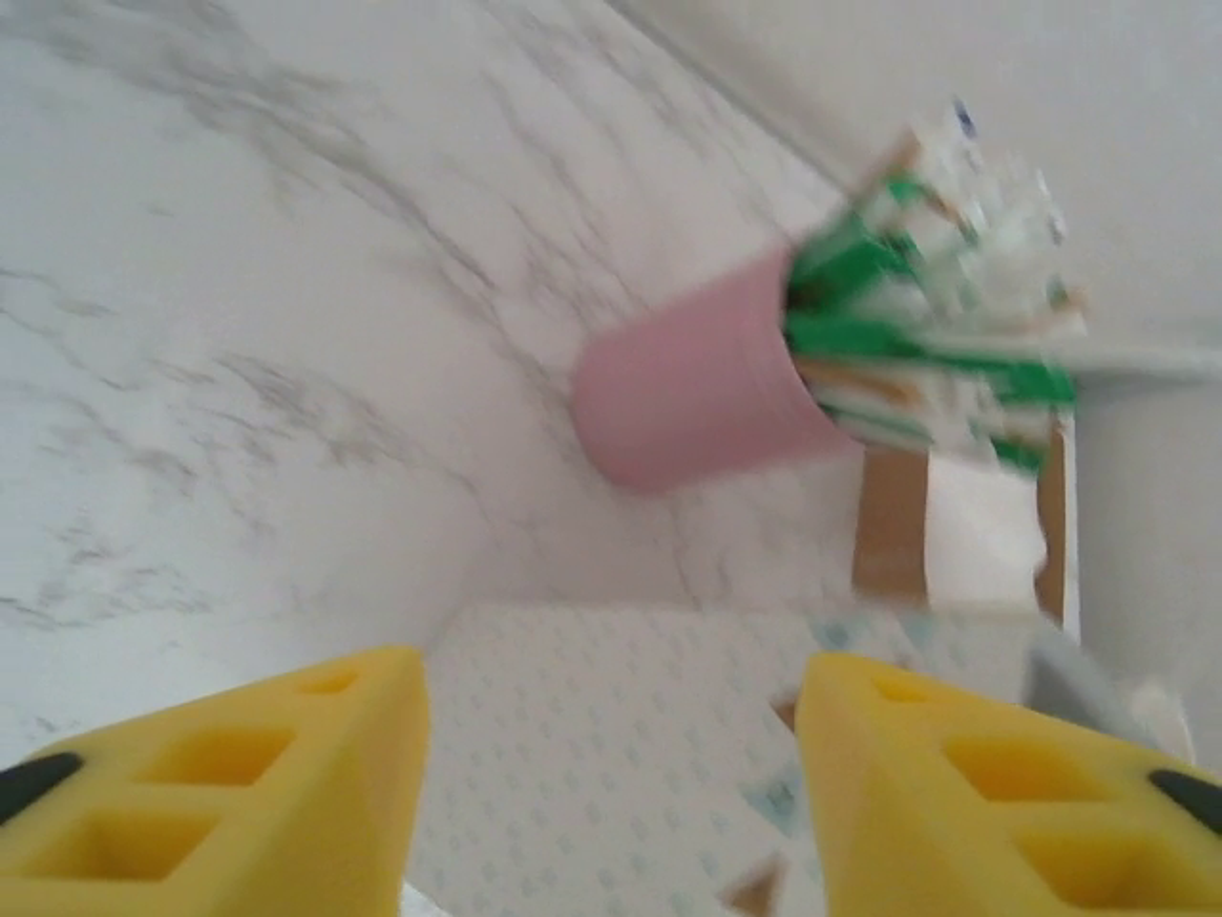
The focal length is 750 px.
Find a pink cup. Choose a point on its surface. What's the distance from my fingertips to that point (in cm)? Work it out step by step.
Where the fingertips would meet: at (615, 690), depth ≈ 9.5 cm
Pink cup: at (690, 392), depth ≈ 35.3 cm
Forward = object depth - fingertip depth = 35.3 - 9.5 = 25.8 cm
Right of the fingertips ≈ 3.8 cm
Down from the fingertips ≈ -6.0 cm
Distance = √(forward² + right² + down²) = √(25.8² + 3.8² + (-6.0)²) = 26.8 cm
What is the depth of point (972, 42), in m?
0.506
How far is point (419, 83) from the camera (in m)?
0.403
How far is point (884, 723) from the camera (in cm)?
7.2
